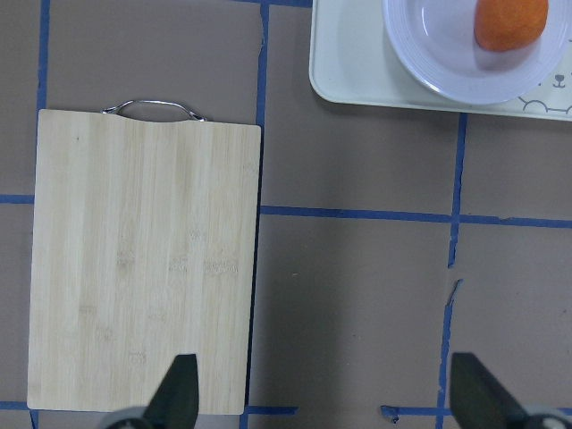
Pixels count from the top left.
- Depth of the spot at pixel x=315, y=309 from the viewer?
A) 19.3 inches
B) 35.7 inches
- A
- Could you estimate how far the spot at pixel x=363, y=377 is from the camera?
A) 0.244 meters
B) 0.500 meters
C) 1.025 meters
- B
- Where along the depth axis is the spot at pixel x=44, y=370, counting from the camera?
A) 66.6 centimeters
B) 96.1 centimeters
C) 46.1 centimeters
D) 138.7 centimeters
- C
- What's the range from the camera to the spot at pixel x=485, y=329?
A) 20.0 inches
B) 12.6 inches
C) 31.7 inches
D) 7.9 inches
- A
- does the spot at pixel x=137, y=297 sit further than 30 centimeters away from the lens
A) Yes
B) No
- A
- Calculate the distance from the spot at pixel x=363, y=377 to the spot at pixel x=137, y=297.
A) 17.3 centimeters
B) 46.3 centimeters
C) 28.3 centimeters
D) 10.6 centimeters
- C
